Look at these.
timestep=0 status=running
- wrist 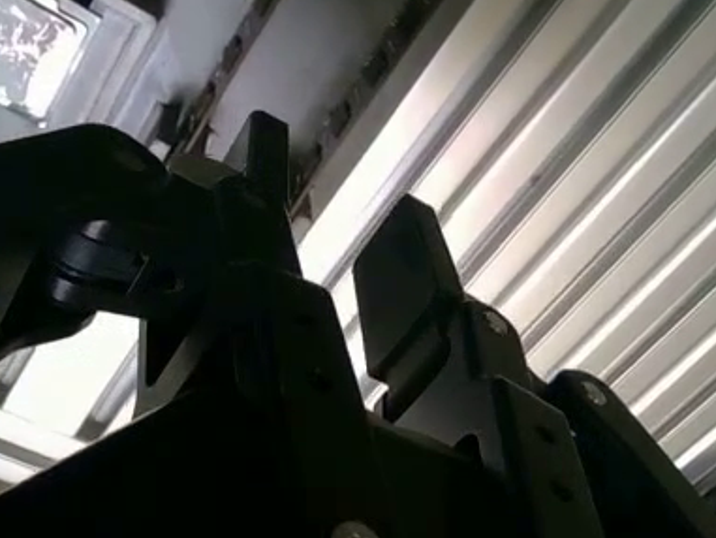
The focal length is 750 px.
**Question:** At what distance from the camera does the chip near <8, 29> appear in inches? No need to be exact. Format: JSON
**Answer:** {"result_in": 7}

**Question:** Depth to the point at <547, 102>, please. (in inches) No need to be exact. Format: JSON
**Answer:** {"result_in": 9}

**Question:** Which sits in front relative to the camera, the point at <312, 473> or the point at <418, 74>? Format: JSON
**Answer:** {"result": "point at <312, 473>"}

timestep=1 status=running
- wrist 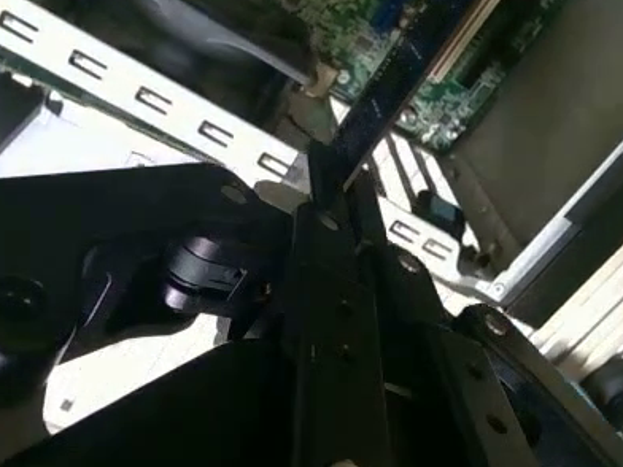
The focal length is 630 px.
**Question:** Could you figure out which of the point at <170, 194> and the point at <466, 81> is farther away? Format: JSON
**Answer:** {"result": "point at <466, 81>"}

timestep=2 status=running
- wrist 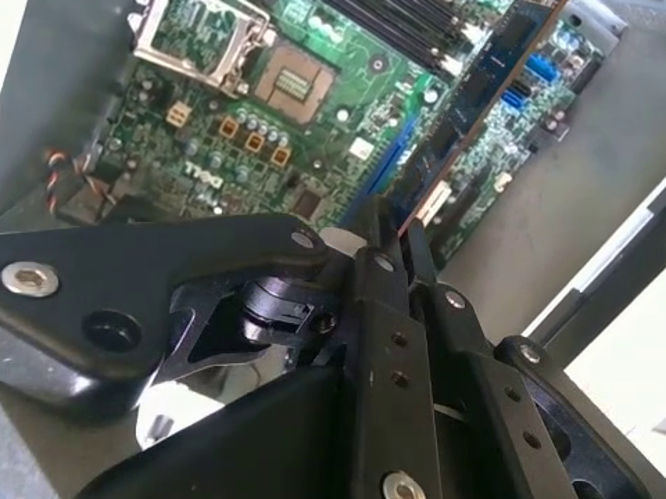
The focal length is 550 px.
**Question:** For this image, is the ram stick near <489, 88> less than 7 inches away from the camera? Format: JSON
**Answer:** {"result": true}

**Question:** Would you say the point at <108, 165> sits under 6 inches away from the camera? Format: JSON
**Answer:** {"result": false}

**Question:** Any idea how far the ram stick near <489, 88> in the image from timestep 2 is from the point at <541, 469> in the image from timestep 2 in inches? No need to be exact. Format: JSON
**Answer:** {"result_in": 4}

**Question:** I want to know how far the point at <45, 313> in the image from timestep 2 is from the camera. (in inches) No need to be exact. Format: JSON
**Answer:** {"result_in": 3}

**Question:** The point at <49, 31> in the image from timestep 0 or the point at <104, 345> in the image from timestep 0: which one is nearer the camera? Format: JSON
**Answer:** {"result": "point at <49, 31> in the image from timestep 0"}

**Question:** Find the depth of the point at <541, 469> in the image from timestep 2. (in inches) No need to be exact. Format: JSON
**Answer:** {"result_in": 3}

